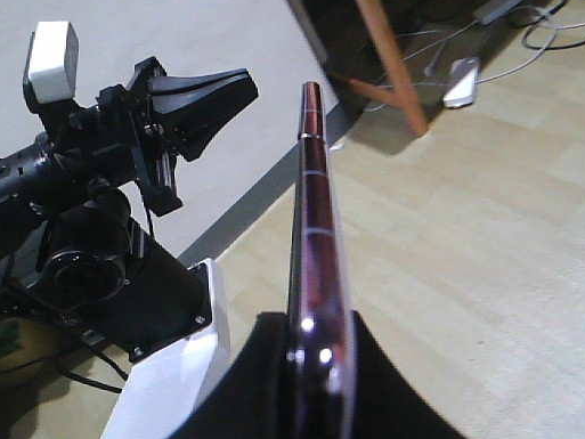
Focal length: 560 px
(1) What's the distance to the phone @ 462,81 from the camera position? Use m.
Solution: Approximately 1.74m
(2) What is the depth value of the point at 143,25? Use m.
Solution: Approximately 1.40m
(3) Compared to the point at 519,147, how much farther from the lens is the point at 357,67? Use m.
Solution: Approximately 0.55m
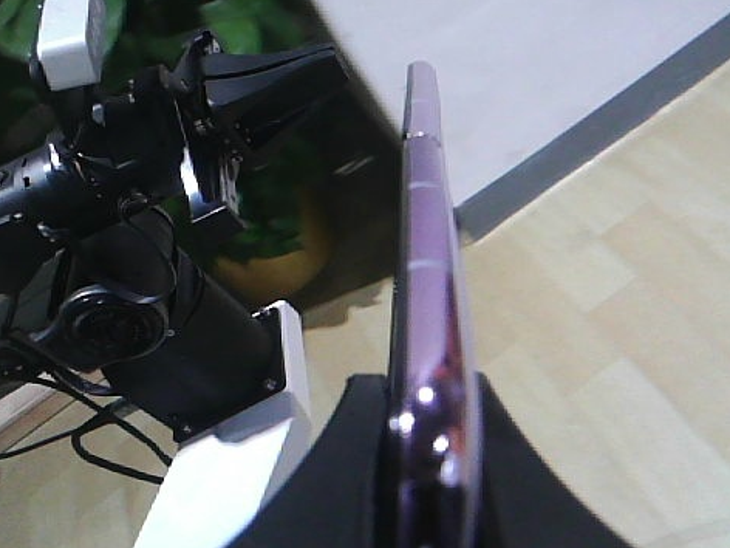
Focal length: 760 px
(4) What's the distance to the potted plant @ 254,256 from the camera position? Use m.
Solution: Approximately 1.55m
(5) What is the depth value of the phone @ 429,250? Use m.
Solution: Approximately 0.12m
